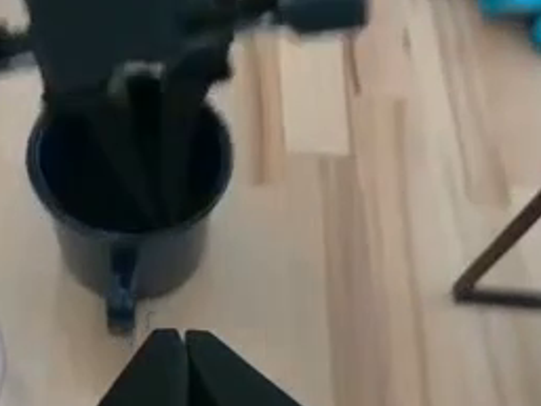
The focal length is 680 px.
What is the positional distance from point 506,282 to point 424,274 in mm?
49

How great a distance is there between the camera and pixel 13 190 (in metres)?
0.411

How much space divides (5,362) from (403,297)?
0.232 meters

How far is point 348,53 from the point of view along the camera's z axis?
51.6 centimetres

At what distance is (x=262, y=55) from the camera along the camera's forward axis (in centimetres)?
50.2

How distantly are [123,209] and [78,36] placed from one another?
0.116m

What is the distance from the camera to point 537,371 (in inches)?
16.26

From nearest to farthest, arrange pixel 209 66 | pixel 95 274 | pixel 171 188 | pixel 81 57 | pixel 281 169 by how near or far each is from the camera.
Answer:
pixel 81 57 → pixel 209 66 → pixel 171 188 → pixel 95 274 → pixel 281 169

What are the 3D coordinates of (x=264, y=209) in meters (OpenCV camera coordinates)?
(-0.006, 0.004, 0.435)

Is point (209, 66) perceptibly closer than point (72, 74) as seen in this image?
No

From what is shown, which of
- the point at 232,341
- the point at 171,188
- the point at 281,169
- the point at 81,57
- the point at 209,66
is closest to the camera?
the point at 81,57

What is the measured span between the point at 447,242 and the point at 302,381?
0.430 ft

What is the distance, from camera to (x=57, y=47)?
0.221 meters

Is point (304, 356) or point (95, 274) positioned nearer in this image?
point (95, 274)

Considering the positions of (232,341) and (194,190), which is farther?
(232,341)

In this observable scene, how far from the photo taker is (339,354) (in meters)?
0.395

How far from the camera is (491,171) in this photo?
47.9cm

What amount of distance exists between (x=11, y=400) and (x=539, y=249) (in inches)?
12.89

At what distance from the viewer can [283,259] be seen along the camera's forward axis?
1.376 feet

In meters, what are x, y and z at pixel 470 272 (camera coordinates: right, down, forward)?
(0.108, 0.039, 0.406)

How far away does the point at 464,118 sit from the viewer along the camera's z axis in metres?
0.499

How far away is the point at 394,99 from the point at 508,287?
14.6 cm

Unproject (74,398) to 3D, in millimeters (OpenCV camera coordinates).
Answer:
(-105, 106, 352)
